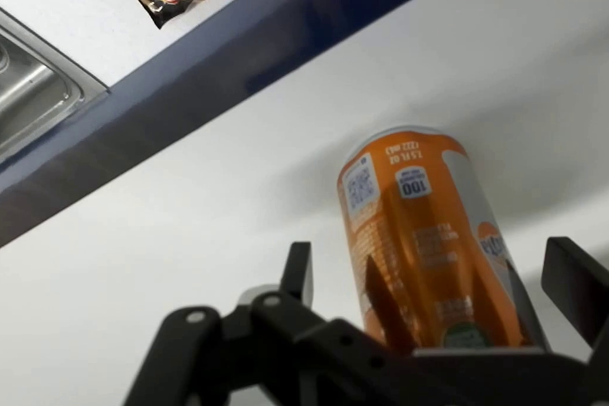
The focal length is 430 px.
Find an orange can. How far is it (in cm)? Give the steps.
Location: (431, 236)
Edge pixels: (355, 283), (495, 226)
Span in pixels = √((495 − 355)² + (283 − 226)²) = 151 px
Real span ≈ 5.4 cm
Distance = focal length × real span ÷ span in pixels = 430 × 5.4 ÷ 151 = 15.4 cm
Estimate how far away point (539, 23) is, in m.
0.146
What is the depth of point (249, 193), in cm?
18.3
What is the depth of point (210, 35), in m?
0.183
